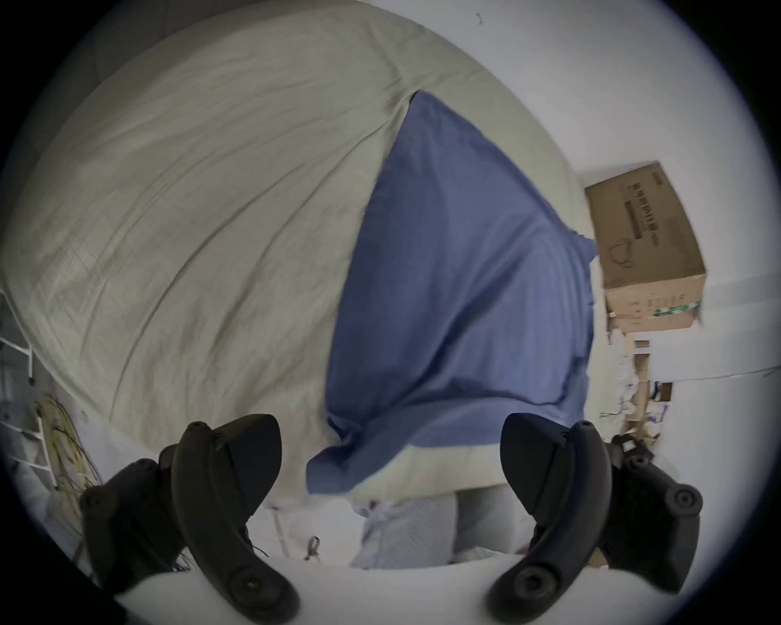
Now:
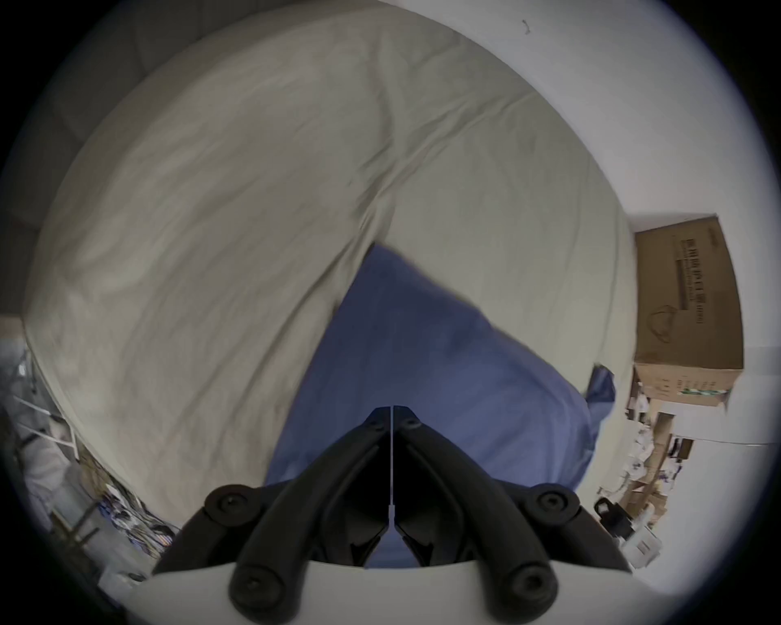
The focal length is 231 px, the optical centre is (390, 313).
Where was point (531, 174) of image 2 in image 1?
[485, 125]
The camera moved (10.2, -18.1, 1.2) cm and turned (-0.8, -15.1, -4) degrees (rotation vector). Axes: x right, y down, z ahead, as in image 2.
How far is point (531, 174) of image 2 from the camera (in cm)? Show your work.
Same point in image 1: (485, 125)
Lens distortion: too large to triangulate
Depth ≈ 28.6 cm
